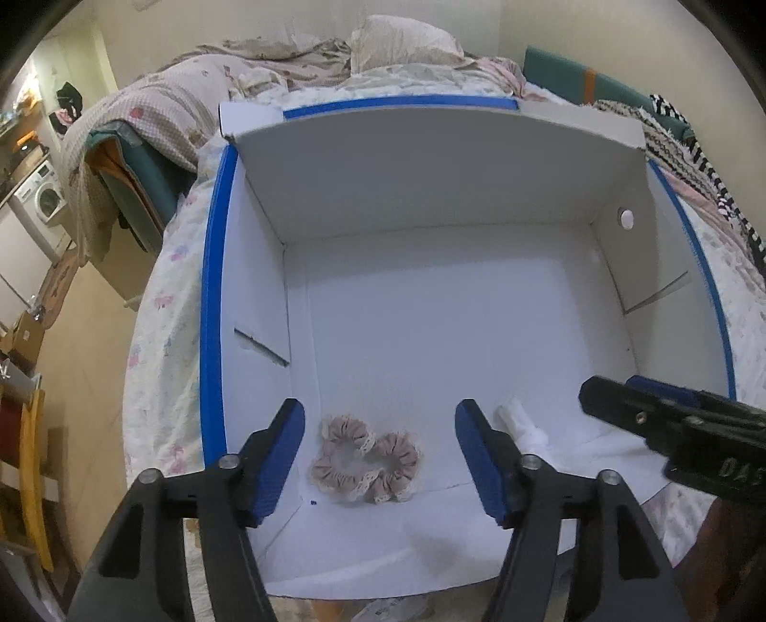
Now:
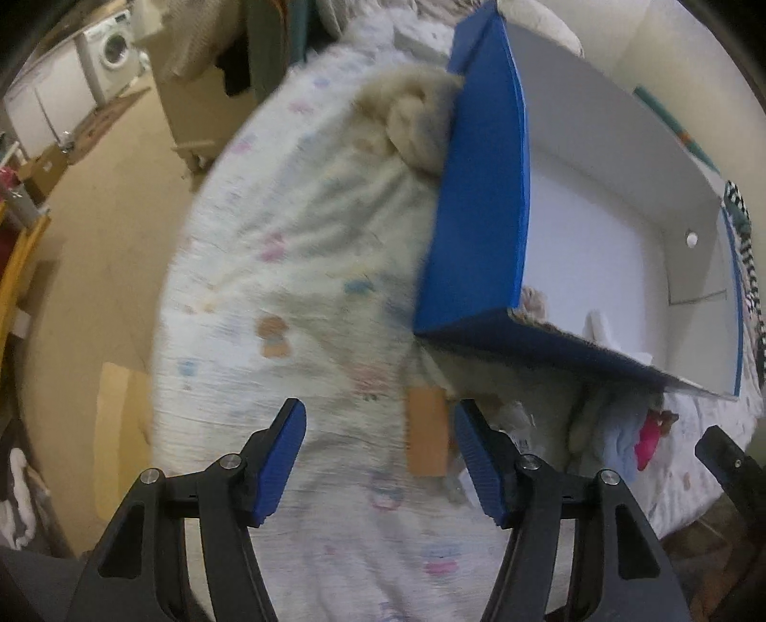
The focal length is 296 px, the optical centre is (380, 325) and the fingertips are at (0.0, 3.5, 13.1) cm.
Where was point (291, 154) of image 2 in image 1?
[163, 363]
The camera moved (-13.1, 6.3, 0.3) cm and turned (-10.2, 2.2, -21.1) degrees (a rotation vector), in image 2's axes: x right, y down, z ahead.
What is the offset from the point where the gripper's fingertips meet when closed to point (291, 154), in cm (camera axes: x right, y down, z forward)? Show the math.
Match in image 1: (163, 363)
Lens distortion: too large to triangulate
Depth by eye ≈ 21.0 cm
Right of the camera ≈ -7.4 cm
Down from the camera ≈ -14.4 cm
Offset = (right, down, depth) - fingertips = (-7.4, -14.4, 21.0) - (0.0, 3.5, 13.1) = (-7.4, -17.9, 7.9) cm
Between the fingers? no
